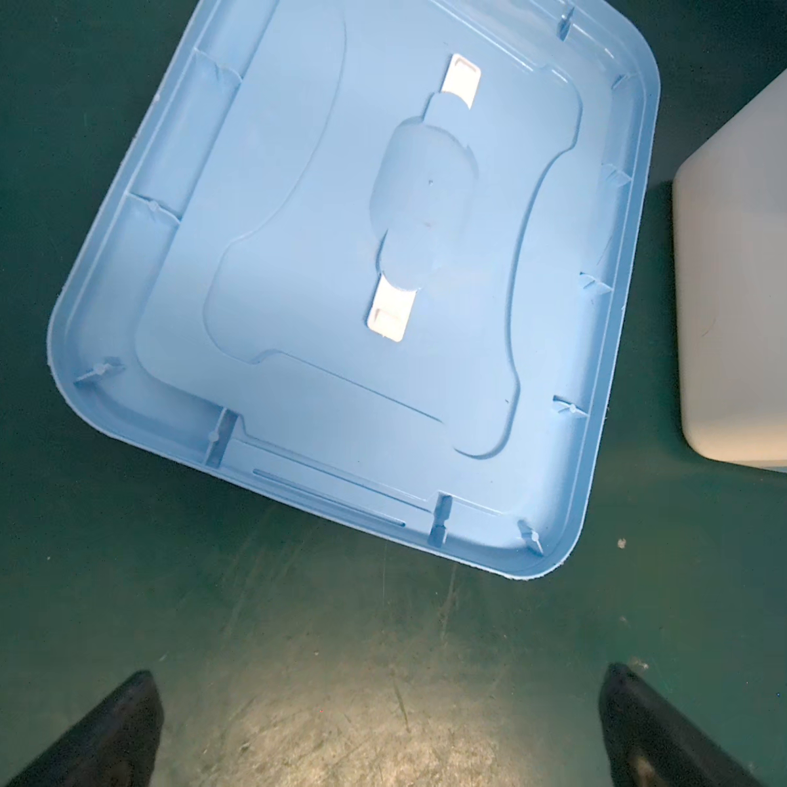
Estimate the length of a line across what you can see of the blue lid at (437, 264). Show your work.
Actual size ≈ 25.9 cm
Endpoints: (104, 200), (625, 301)
Size in pixels = √((625 - 104)² + (301 - 200)²) = 531 px
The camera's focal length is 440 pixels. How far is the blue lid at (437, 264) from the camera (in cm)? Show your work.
Distance from the camera = focal length × actual size / size in pixels = 440 × 25.9 / 531 = 21.5 cm
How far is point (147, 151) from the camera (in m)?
0.183
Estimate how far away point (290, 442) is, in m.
0.190
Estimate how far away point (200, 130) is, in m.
0.194
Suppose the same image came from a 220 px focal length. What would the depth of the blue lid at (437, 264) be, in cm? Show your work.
Distance from the camera = focal length × actual size / size in pixels = 220 × 25.9 / 531 = 10.7 cm
